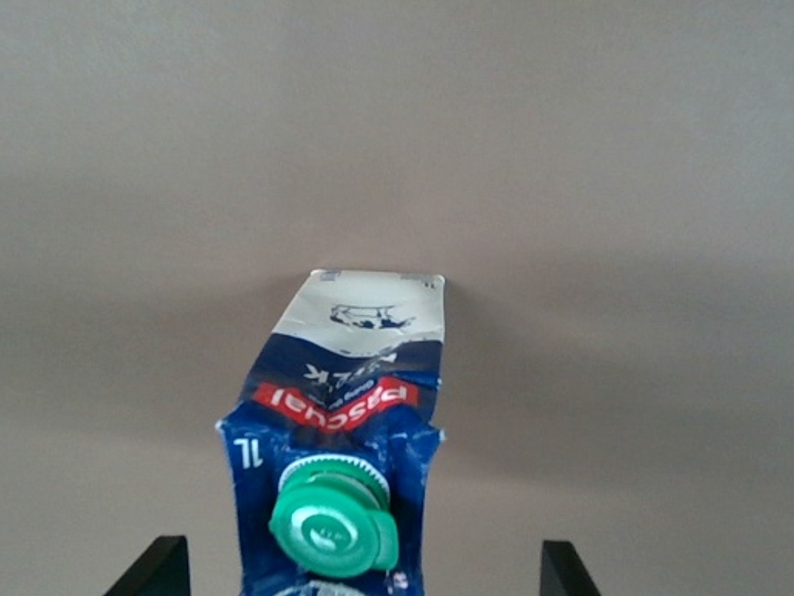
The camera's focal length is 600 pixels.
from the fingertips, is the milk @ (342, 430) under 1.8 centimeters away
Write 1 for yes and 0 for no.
0
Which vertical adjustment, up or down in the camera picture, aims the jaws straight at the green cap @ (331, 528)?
Up.
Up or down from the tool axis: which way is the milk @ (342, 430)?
Up.
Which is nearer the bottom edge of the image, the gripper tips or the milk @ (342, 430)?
The gripper tips.
